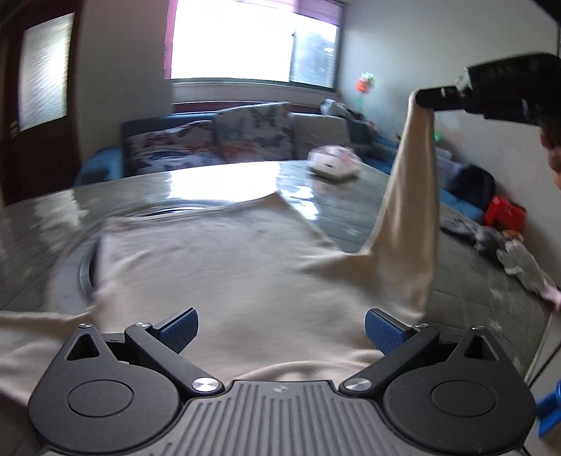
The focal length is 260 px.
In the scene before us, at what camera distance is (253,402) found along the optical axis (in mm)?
53

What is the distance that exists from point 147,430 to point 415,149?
0.822 ft

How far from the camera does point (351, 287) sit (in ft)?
0.839

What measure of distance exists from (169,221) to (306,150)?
1875mm

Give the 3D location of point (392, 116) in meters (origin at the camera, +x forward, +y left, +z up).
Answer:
(2.271, -1.145, 1.332)

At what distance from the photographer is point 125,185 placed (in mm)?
478

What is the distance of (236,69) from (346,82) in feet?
4.372

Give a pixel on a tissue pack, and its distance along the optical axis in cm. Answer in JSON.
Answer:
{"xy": [333, 163], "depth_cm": 57.3}

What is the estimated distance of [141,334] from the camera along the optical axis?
0.086 meters

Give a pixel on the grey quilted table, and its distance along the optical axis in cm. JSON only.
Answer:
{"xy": [473, 291], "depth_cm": 26.8}

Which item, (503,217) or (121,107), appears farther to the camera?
(121,107)

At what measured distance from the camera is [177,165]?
58.34 inches

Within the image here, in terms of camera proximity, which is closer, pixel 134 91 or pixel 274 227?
pixel 274 227

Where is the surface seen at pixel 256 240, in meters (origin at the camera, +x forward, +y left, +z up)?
(0.332, 0.031, 0.007)

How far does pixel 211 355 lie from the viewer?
0.588ft

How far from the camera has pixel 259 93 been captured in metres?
2.439

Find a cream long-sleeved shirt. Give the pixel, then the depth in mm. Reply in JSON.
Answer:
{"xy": [224, 281], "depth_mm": 259}

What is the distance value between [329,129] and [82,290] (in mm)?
2252

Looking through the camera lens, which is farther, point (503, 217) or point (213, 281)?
point (503, 217)

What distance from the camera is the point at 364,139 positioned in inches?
94.50
